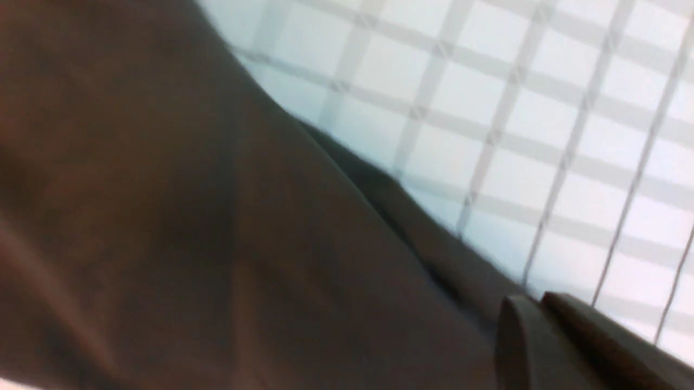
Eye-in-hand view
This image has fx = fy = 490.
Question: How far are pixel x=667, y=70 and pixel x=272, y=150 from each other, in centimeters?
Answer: around 21.4cm

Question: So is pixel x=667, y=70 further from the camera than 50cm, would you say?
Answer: no

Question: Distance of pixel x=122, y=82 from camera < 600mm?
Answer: yes

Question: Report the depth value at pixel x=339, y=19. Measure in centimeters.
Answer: around 24.4cm

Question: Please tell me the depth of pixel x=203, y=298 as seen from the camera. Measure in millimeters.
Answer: around 253mm

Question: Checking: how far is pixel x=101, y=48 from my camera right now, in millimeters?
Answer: around 234mm

